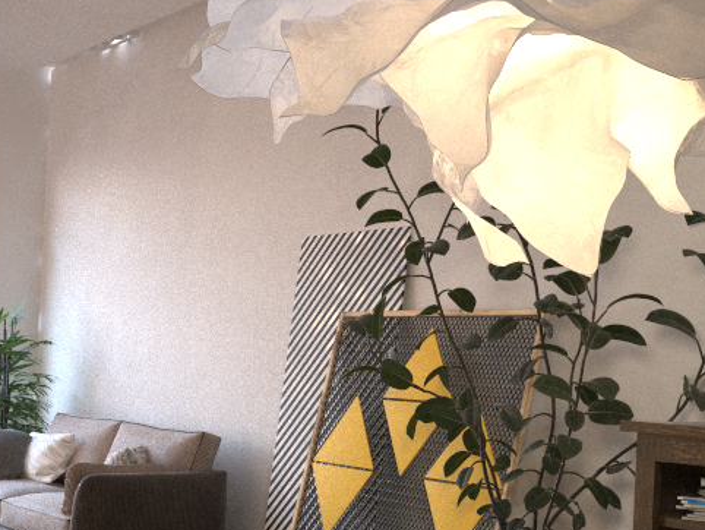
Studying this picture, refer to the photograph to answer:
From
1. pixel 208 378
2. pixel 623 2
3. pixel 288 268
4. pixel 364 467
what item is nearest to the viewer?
pixel 623 2

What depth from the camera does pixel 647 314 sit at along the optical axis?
16.7 feet

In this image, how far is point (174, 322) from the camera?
27.2 feet

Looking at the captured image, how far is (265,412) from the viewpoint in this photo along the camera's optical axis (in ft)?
24.0

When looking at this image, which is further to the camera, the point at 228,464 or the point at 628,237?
the point at 228,464

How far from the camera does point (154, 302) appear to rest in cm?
854

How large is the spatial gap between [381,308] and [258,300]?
2.14 m

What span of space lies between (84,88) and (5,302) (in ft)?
5.75

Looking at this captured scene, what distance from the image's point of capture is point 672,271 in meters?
5.02

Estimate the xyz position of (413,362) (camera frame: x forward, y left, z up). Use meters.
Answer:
(6.07, -0.28, -0.46)

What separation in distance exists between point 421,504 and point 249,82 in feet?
14.3

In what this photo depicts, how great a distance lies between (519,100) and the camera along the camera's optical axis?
5.55 feet

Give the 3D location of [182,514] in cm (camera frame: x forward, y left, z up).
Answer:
(702, 93, -137)

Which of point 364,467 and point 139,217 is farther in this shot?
point 139,217

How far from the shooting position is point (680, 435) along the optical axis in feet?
14.2

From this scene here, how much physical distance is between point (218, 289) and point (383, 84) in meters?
5.89

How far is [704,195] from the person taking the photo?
4931 mm

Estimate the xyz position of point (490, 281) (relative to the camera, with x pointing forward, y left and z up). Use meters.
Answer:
(5.86, -0.62, -0.08)

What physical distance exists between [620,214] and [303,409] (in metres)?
2.27

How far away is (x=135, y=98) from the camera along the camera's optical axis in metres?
9.02

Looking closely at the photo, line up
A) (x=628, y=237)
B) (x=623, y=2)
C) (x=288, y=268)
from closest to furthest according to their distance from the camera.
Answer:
(x=623, y=2)
(x=628, y=237)
(x=288, y=268)

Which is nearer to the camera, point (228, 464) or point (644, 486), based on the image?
point (644, 486)

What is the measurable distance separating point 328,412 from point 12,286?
424 centimetres
